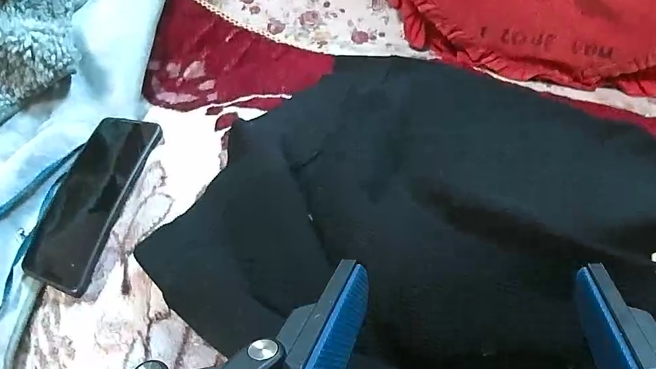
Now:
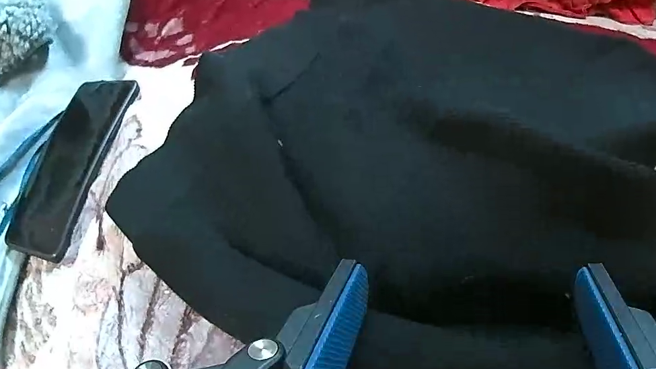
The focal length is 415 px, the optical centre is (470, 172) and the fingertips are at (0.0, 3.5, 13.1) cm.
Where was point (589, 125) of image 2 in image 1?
[592, 214]
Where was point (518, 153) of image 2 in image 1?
[524, 240]
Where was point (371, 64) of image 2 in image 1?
[391, 139]
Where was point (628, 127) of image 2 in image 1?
[628, 215]
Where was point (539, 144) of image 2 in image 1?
[544, 232]
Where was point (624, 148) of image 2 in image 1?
[624, 236]
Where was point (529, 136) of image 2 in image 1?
[535, 224]
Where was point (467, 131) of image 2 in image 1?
[478, 216]
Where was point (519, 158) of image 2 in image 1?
[524, 244]
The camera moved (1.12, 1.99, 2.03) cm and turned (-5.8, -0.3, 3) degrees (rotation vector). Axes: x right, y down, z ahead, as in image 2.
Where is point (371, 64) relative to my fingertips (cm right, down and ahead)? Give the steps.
Same point in image 1: (391, 139)
Lens distortion: too large to triangulate
Estimated depth ≈ 21.7 cm
Right of the camera ≈ -5.5 cm
Down from the camera ≈ -5.9 cm
From the fingertips = (right, down, depth) - fingertips = (-5.5, -5.9, 21.7) - (0.0, 3.5, 13.1) = (-5.5, -9.4, 8.6) cm
Between the fingers? no
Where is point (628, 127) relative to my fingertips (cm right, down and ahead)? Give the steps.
Same point in image 1: (628, 215)
Lens distortion: too large to triangulate
Estimated depth ≈ 18.0 cm
Right of the camera ≈ 7.2 cm
Down from the camera ≈ -2.1 cm
From the fingertips = (right, down, depth) - fingertips = (7.2, -2.1, 18.0) - (0.0, 3.5, 13.1) = (7.2, -5.6, 4.9) cm
Between the fingers? no
